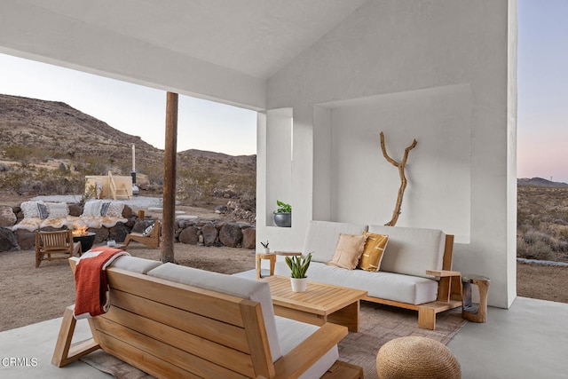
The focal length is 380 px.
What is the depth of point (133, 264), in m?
2.264
